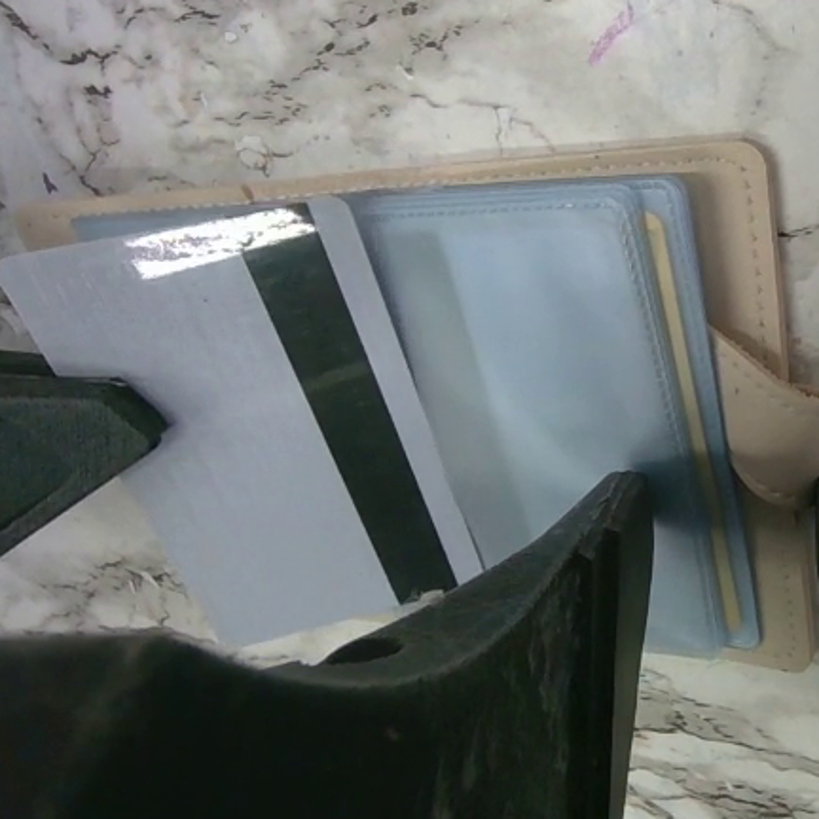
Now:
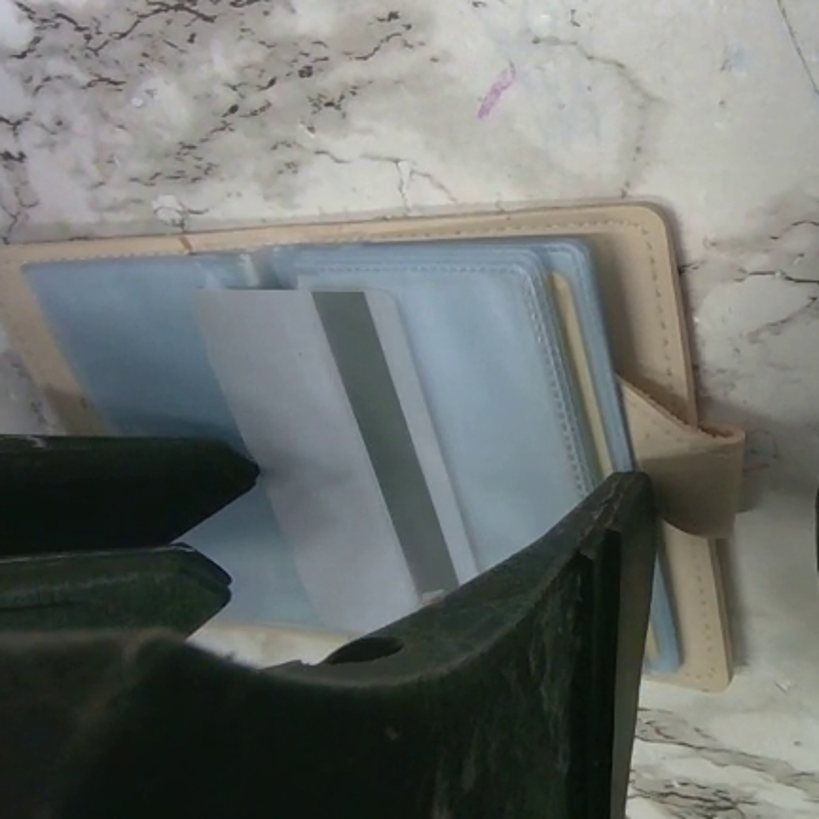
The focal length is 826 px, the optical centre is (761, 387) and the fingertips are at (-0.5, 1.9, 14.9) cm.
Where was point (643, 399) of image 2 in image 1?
[735, 349]
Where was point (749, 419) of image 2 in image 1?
out of view
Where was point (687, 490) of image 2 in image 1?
[774, 455]
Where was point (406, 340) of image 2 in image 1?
[481, 284]
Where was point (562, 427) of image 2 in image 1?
[655, 374]
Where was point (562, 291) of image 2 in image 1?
[654, 230]
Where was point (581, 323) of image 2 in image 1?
[673, 264]
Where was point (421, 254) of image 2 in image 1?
[505, 195]
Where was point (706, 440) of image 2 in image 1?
[799, 399]
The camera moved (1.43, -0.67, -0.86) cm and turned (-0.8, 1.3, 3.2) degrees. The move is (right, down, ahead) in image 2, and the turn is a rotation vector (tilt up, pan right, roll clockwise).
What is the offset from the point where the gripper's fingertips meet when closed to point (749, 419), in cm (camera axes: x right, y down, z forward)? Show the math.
In image 1: out of view, so can't triangulate
Estimated depth ≈ 15.2 cm
Right of the camera = (x − centre x) × depth / focal length = (749 − 761) × 15.2 / 826 = -0.2 cm
Down from the camera = (y − centre y) × depth / focal length = (419 − 387) × 15.2 / 826 = 0.6 cm
Offset = (right, down, depth) − fingertips = (-0.2, 0.6, 15.2) − (-0.5, 1.9, 14.9) = (0.3, -1.3, 0.3) cm
Between the fingers? maybe
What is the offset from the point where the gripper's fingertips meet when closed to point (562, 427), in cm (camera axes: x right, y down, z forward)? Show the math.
In image 1: (655, 374)
Lens distortion: small
Without the rotation = (655, 374) rotated by (0.8, -1.3, -3.2) degrees = (635, 369)
Parallax in x = 635 − 562 = 73 px
Pixels from centre = 635 − 761 = -126 px
Depth = (focal length × move right − pixels from centre × move ahead) / parallax = (826 × 1.43 − (-126) × (-0.86)) / 73 = (1181.18 − 108.36) / 73 = 1072.82 / 73 = 14.7 cm
Right of the camera = (x − centre x) × depth / focal length = (562 − 761) × 14.7 / 826 = -3.5 cm
Down from the camera = (y − centre y) × depth / focal length = (427 − 387) × 14.7 / 826 = 0.7 cm
Offset = (right, down, depth) − fingertips = (-3.5, 0.7, 14.7) − (-0.5, 1.9, 14.9) = (-3.0, -1.2, -0.2) cm
Between the fingers? maybe
